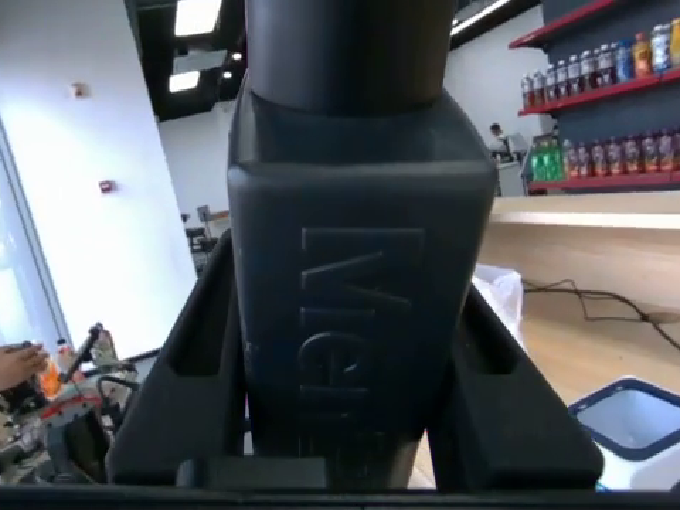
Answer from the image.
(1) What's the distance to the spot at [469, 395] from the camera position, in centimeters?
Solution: 7.6 cm
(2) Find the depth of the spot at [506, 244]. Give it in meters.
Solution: 1.064 m
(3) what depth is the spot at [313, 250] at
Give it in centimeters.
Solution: 6.0 cm
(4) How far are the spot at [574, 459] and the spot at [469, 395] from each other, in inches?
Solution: 0.6 in
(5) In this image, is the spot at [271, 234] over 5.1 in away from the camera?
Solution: no
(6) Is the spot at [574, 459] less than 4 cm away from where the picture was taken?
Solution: no
